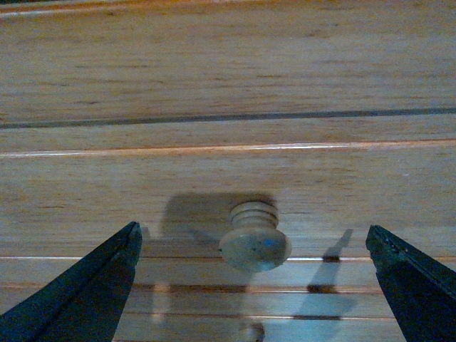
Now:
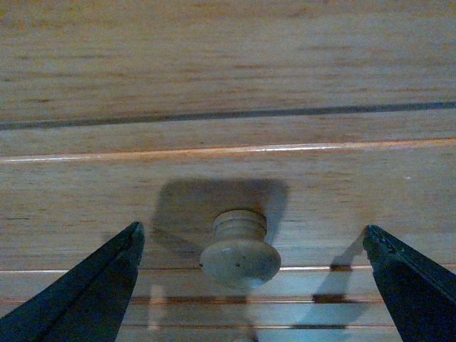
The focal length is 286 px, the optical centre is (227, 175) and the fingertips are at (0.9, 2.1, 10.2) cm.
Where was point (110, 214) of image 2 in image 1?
[132, 206]
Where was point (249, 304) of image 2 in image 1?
[251, 293]
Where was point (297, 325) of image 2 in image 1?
[296, 316]
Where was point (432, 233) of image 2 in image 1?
[428, 226]
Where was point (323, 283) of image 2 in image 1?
[316, 273]
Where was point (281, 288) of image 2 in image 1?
[280, 278]
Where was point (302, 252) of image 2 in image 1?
[308, 243]
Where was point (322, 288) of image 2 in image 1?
[315, 278]
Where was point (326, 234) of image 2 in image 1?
[331, 226]
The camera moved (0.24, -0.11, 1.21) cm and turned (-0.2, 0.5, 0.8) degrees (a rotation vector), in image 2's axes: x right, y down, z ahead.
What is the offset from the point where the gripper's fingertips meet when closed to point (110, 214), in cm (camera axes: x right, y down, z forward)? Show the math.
Match in image 1: (132, 206)
Lens distortion: small
Corrected for the turn = (132, 206) rotated by (0.2, -0.5, -0.8) degrees = (130, 206)
Shift in x = 130 − 110 = 20 px
Pixels from centre = 130 − 227 = -97 px
Depth = (focal length × move right − pixels from centre × move ahead) / shift = (286 × 0.24 − (-97) × 1.21) / 20 = (68.64 − (-117.37)) / 20 = 186.01 / 20 = 9.3 cm
Right of the camera = (x − centre x) × depth / focal length = (110 − 227) × 9.3 / 286 = -3.8 cm
Down from the camera = (y − centre y) × depth / focal length = (214 − 175) × 9.3 / 286 = 1.3 cm
Offset = (right, down, depth) − fingertips = (-3.8, 1.3, 9.3) − (0.9, 2.1, 10.2) = (-4.7, -0.8, -0.9) cm
Between the fingers? maybe
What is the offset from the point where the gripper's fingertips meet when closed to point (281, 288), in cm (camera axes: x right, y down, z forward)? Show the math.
Match in image 1: (280, 278)
Lens distortion: small
Corrected for the turn = (280, 278) rotated by (0.2, -0.5, -0.8) degrees = (279, 276)
Shift in y = 276 − 288 = -12 px
Pixels from centre = 276 − 175 = 101 px
Depth = (focal length × move down − pixels from centre × move ahead) / shift = (286 × (-0.11) − 101 × 1.21) / (-12) = (-31.46 − 122.21) / (-12) = -153.67 / (-12) = 12.8 cm
Right of the camera = (x − centre x) × depth / focal length = (281 − 227) × 12.8 / 286 = 2.4 cm
Down from the camera = (y − centre y) × depth / focal length = (288 − 175) × 12.8 / 286 = 5.1 cm
Offset = (right, down, depth) − fingertips = (2.4, 5.1, 12.8) − (0.9, 2.1, 10.2) = (1.5, 3.0, 2.6) cm
Between the fingers? no
